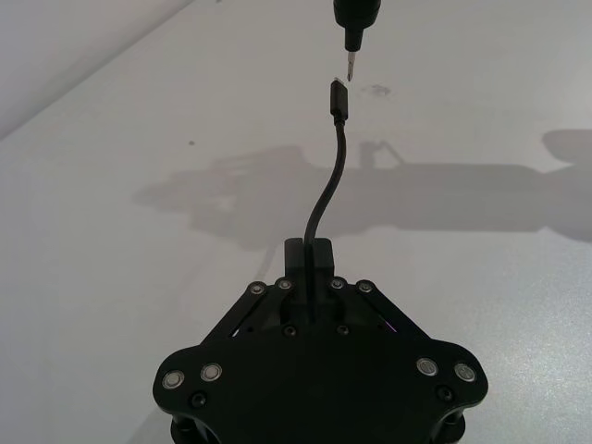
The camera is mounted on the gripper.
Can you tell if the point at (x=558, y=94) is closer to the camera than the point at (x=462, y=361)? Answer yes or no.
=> no
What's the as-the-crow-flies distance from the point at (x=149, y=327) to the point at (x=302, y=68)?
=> 0.314 m
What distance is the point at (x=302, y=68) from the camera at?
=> 0.411 m
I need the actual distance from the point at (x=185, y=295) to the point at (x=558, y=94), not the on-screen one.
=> 0.373 m
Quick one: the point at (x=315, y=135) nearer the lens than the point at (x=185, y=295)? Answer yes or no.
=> no
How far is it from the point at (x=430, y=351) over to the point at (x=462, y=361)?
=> 0.009 m
